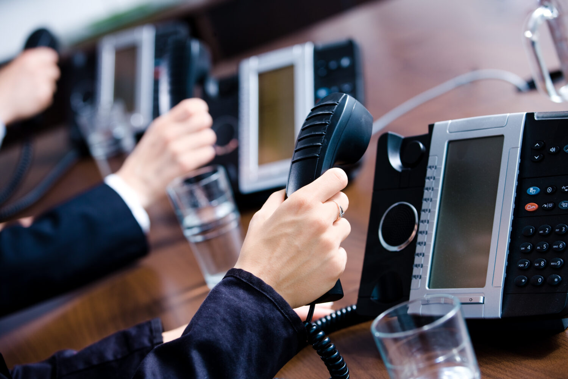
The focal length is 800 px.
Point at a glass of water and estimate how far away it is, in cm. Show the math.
Pixel: (208, 220)
Edges: (196, 170), (221, 277)
Size in the image = √((221 − 196)² + (277 − 170)²) = 110 px
True size ≈ 12.0 cm
Depth = focal length × true size / size in the image = 800 × 12.0 / 110 = 87.3 cm
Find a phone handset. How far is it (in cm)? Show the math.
Pixel: (330, 147)
Edges: (314, 303), (338, 93)
Size in the image = √((338 − 314)² + (303 − 93)²) = 211 px
True size ≈ 17.7 cm
Depth = focal length × true size / size in the image = 800 × 17.7 / 211 = 67.1 cm
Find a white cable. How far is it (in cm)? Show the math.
Pixel: (448, 88)
Edges: (372, 123), (520, 77)
Size in the image = √((520 − 372)² + (123 − 77)²) = 155 px
True size ≈ 17.7 cm
Depth = focal length × true size / size in the image = 800 × 17.7 / 155 = 91.4 cm
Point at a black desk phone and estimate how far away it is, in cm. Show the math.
Pixel: (275, 109)
Edges: (227, 170), (349, 39)
Size in the image = √((349 − 227)² + (170 − 39)²) = 179 px
True size ≈ 21.6 cm
Depth = focal length × true size / size in the image = 800 × 21.6 / 179 = 96.5 cm
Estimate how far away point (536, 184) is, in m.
0.63
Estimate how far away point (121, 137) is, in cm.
129.0
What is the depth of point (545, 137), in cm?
62.9
